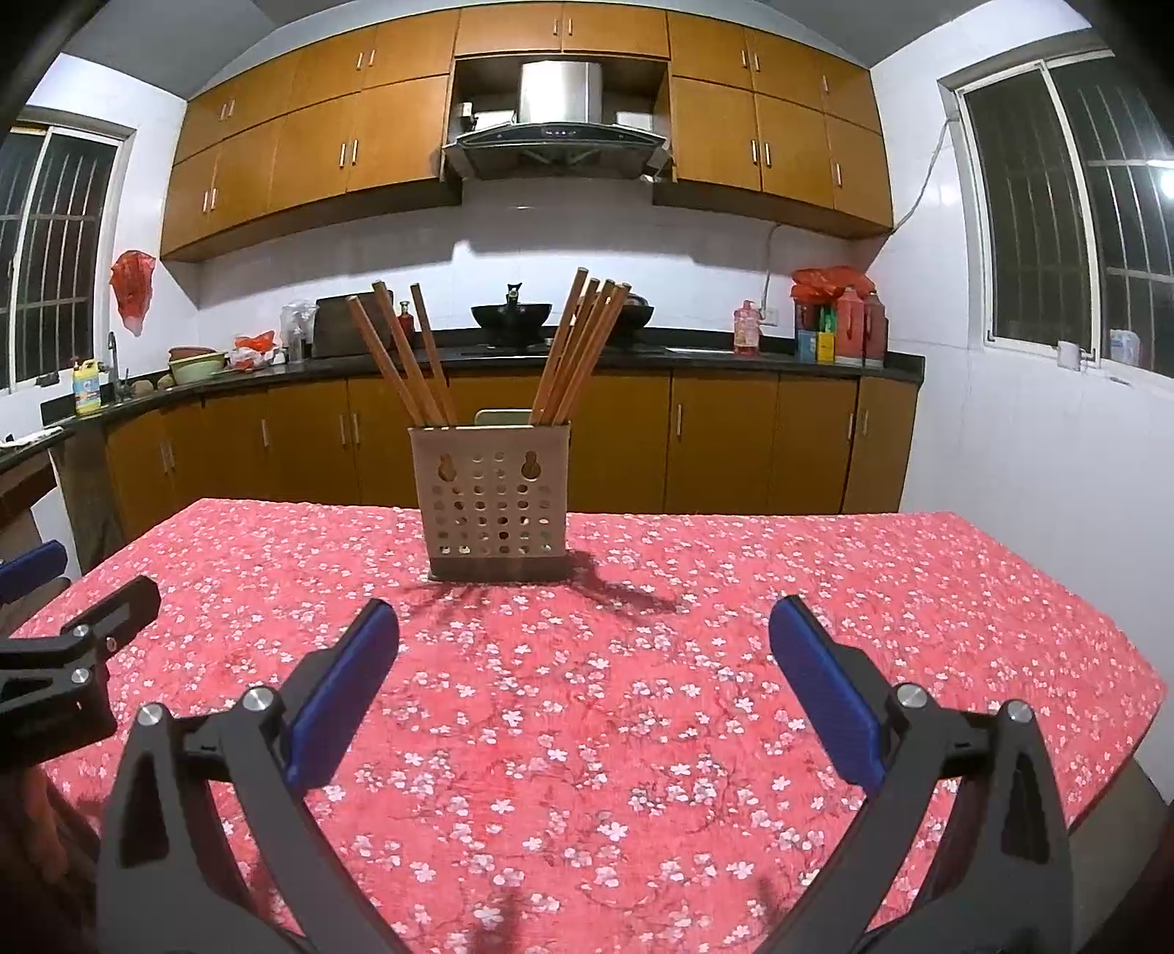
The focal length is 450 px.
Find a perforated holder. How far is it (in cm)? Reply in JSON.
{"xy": [491, 488], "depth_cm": 36.9}
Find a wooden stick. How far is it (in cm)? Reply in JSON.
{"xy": [365, 326], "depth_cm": 28.3}
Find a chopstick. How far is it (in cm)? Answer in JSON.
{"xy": [434, 419], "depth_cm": 34.1}
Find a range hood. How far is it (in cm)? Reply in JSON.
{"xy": [556, 137], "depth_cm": 131.6}
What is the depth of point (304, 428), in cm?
144.2
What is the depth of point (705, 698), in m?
0.259
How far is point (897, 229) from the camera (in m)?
1.503
